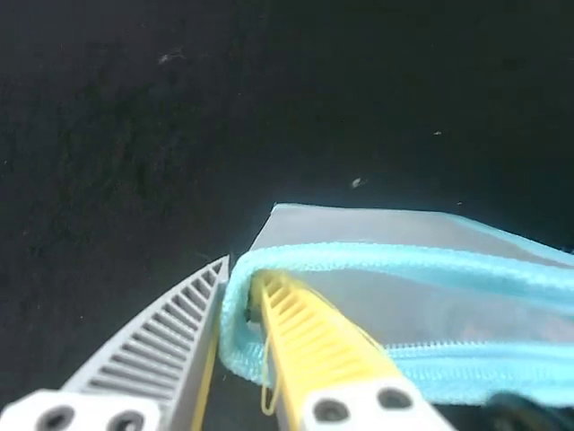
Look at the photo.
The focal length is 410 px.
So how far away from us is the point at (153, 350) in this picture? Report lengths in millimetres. Looks like 94 millimetres.
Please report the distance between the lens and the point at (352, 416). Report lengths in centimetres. Approximately 7.1 centimetres.
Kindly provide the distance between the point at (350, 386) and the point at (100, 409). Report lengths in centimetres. 4.5 centimetres or so.
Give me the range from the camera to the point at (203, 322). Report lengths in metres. 0.105 metres from the camera.
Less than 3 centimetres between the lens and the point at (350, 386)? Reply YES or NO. NO
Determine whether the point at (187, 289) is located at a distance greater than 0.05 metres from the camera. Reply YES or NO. YES
